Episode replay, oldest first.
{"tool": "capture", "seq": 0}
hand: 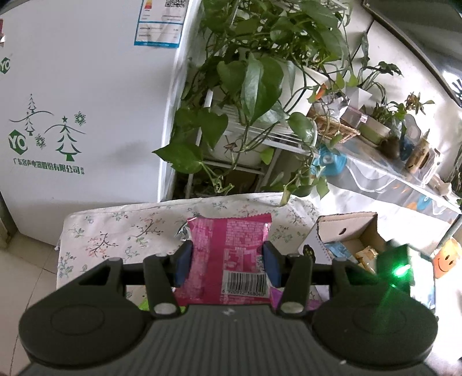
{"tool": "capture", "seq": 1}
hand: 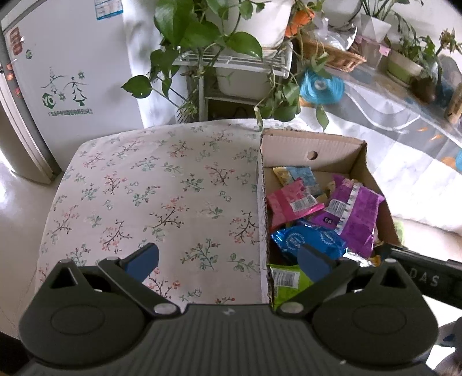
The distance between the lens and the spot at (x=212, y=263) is 276 mm.
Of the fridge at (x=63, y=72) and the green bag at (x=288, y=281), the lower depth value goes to the green bag.
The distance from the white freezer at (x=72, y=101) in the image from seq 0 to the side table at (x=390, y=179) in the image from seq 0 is 832 mm.
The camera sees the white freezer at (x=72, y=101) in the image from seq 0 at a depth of 254 mm.
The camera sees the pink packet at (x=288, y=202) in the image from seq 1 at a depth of 273 mm.
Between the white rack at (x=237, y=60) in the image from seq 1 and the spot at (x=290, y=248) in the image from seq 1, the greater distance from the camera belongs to the white rack at (x=237, y=60) in the image from seq 1.
